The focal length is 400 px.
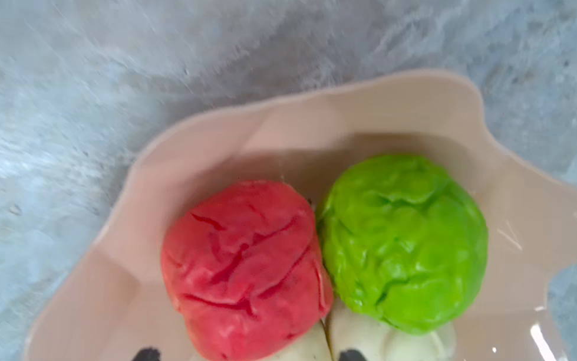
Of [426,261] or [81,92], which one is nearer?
[426,261]

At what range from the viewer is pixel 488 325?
0.24 m

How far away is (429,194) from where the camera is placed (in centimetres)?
15.6

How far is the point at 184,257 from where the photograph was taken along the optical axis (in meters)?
0.15

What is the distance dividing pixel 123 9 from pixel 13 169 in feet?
0.30

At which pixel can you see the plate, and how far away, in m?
(528, 220), 0.196 m

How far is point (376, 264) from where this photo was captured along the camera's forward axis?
0.15 meters

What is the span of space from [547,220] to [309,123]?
0.12 metres

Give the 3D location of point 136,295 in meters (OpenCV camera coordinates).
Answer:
(-0.075, 0.052, 0.192)

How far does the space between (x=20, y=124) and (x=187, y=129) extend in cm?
10.7

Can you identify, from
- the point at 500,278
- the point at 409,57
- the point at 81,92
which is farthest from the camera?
the point at 500,278

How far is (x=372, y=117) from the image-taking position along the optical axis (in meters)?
0.16

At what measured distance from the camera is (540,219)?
0.629 feet

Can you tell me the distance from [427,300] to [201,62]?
13.4 cm

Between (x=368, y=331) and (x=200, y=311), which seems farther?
(x=368, y=331)

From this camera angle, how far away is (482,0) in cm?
20.3

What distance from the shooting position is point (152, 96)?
0.18 m

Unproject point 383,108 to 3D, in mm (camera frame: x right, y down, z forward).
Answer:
(35, -27, 156)
